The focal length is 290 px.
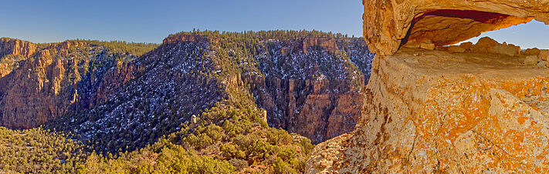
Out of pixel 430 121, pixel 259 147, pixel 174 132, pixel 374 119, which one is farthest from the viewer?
pixel 174 132

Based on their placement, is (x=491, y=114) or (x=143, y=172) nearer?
(x=491, y=114)

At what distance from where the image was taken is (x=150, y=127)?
61.6 m

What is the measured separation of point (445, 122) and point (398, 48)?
10.6 feet

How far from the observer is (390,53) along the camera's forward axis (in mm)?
8251

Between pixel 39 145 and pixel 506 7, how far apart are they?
7908 cm

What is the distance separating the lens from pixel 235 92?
70.7 meters

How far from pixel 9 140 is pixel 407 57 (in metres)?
78.9

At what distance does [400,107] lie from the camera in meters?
7.04

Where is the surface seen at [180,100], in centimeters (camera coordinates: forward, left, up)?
(6755, 2296, -329)

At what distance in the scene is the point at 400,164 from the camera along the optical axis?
6181 millimetres

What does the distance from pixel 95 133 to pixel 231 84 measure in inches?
1394

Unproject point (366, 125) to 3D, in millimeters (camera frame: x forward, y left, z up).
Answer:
(9016, -2558, -1112)

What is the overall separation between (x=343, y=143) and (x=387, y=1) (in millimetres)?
5629

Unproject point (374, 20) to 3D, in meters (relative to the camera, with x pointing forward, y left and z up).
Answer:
(8.49, -2.64, 1.82)

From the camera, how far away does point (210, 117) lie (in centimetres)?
5091

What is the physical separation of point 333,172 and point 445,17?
5536 mm

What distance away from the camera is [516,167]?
4.54 metres

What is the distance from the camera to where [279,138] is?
37.8m

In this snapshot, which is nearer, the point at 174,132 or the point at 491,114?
the point at 491,114

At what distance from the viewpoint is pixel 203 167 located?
2280 cm

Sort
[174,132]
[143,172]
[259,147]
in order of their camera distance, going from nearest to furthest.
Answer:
[143,172] < [259,147] < [174,132]

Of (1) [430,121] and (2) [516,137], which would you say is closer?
(2) [516,137]
